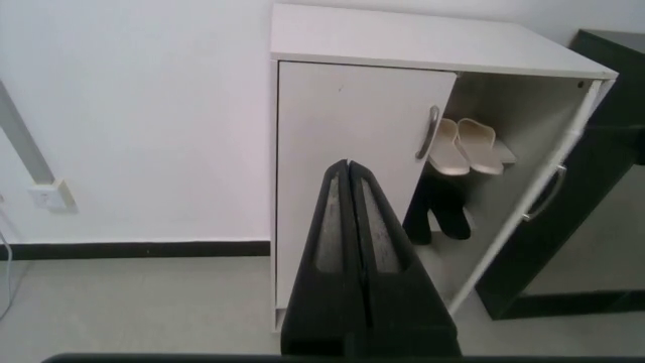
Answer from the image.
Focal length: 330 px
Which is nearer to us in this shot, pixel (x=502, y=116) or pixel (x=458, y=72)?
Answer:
pixel (x=458, y=72)
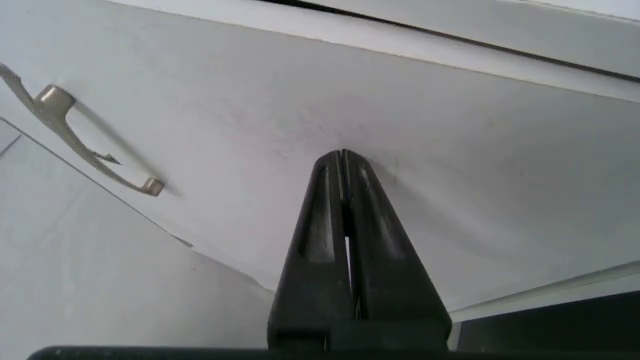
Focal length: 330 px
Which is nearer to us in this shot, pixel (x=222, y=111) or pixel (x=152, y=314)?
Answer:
pixel (x=222, y=111)
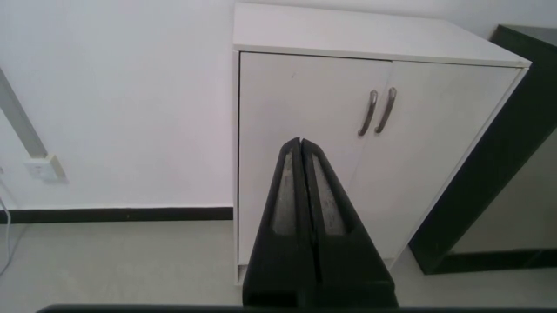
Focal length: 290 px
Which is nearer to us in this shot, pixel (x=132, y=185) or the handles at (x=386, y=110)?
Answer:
handles at (x=386, y=110)
